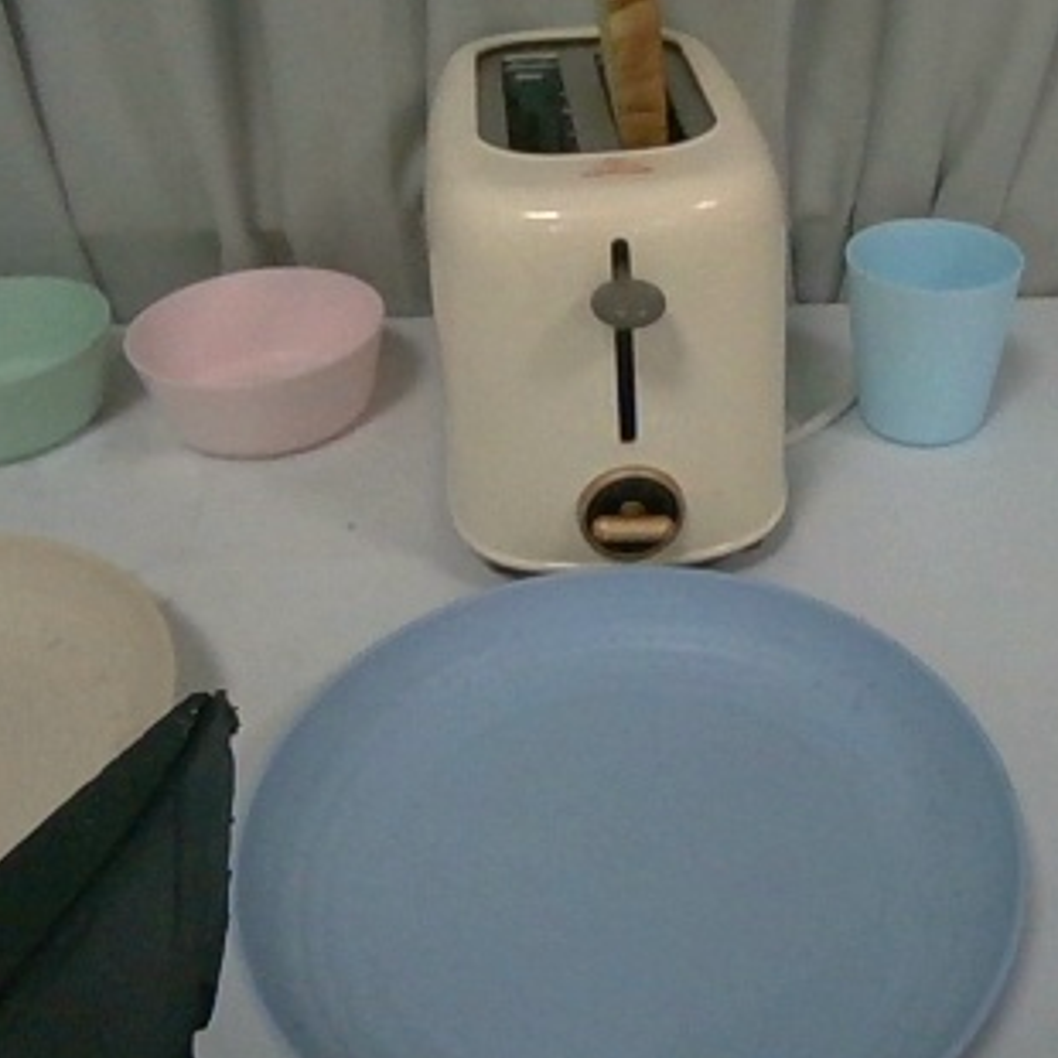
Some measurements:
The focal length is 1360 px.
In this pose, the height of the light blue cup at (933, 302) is 84mm.
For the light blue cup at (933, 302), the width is 64mm.
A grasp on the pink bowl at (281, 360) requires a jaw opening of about 112mm.
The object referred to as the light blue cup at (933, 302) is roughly 108mm long.
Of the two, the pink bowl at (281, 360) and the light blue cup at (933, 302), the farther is the pink bowl.
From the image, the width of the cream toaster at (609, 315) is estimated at 125mm.
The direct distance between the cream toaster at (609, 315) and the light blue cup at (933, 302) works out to 188mm.
